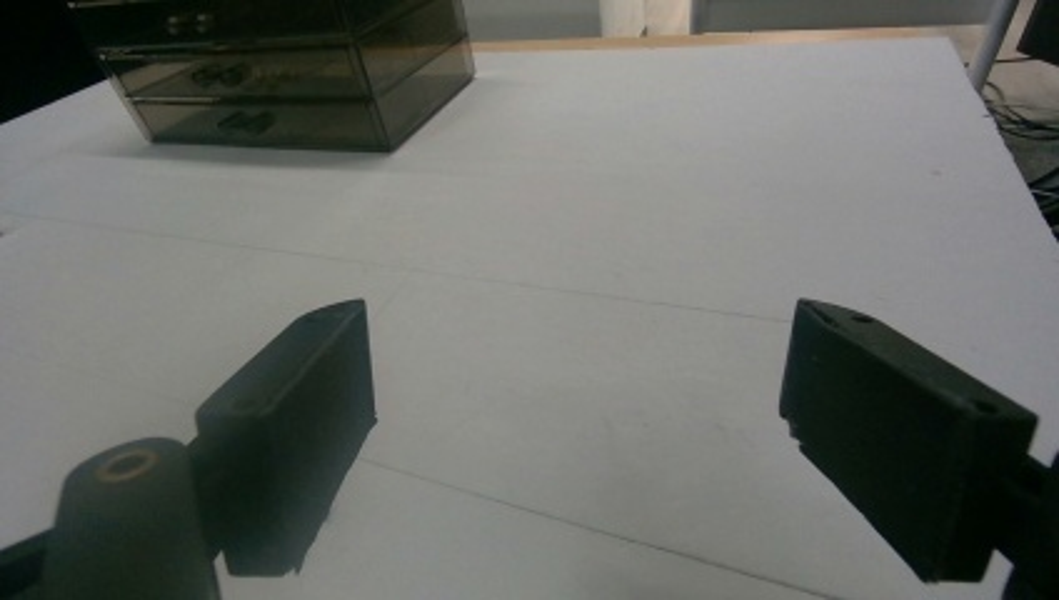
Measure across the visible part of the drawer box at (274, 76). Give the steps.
Physical size ≈ 26.6 cm
Opposite edges: (108, 76), (473, 76)
Size in pixels = 473 − 108 = 365 px
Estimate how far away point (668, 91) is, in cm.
36.2
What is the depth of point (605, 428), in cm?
17.2
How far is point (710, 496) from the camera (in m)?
0.15
